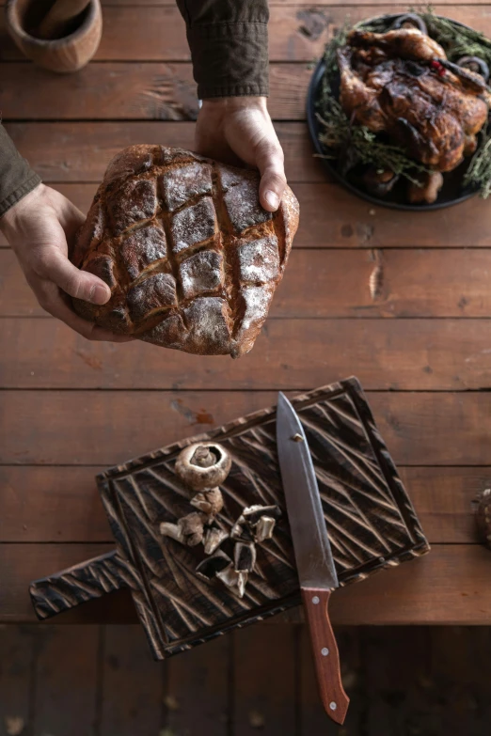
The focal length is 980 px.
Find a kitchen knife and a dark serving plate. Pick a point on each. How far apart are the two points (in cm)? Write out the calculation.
Kitchen knife: pixel (310, 553), depth ~ 95.2 cm
Dark serving plate: pixel (354, 177), depth ~ 106.8 cm
Gap across the image ~ 39.2 cm
Depth gap = 106.8 - 95.2 = 11.6 cm
Total distance = sqrt(gap across the image**2 + depth gap**2) = sqrt(39.2**2 + 11.6**2) = 40.9 cm
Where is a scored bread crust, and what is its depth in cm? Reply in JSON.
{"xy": [184, 250], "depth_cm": 83.5}
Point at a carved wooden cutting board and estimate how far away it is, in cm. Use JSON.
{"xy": [250, 479], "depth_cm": 98.9}
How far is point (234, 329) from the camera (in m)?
0.835
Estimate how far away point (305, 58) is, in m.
1.126
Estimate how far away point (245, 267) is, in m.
0.835
